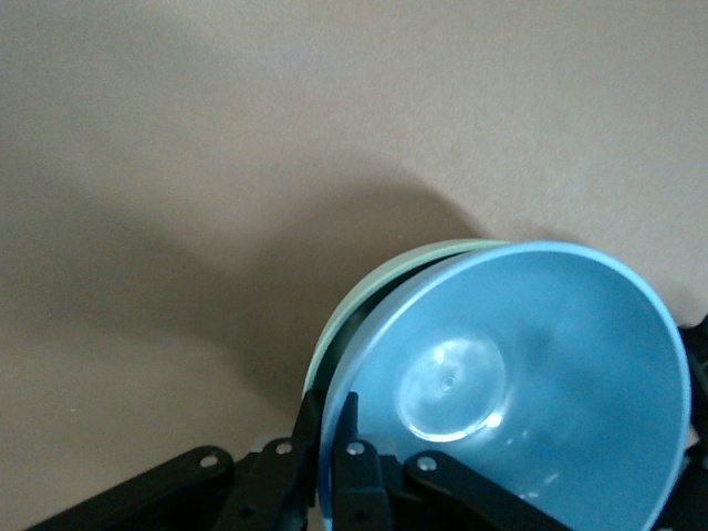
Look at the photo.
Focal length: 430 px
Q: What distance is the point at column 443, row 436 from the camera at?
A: I'd say 198mm.
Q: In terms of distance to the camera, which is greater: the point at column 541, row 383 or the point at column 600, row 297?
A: The point at column 541, row 383 is more distant.
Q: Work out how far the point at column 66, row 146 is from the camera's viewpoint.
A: 170mm.
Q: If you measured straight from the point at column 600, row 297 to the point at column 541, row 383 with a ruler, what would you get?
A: Just about 52mm.
